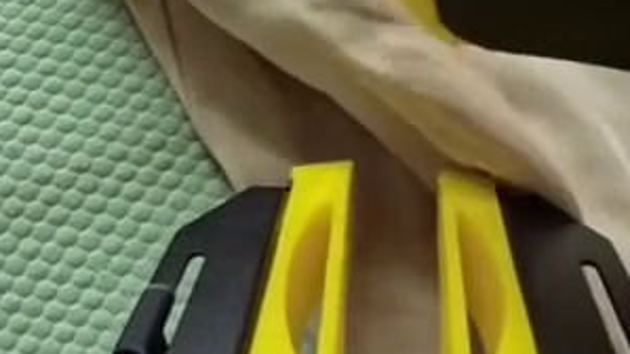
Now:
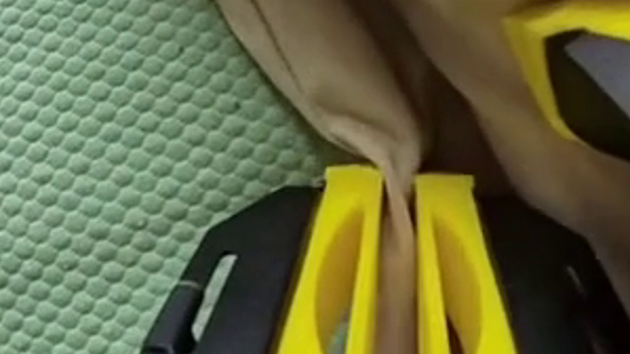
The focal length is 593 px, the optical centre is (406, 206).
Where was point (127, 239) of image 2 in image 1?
[74, 181]
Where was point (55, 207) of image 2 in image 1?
[2, 157]
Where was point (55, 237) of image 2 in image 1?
[3, 185]
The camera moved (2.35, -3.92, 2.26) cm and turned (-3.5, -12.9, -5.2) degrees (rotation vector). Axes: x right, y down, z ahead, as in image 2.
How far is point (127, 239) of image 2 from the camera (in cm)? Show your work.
Same point in image 1: (74, 181)
Lens distortion: too large to triangulate
Estimated depth ≈ 18.1 cm
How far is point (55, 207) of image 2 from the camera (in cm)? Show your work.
Same point in image 1: (2, 157)
Lens distortion: too large to triangulate
Estimated depth ≈ 17.8 cm
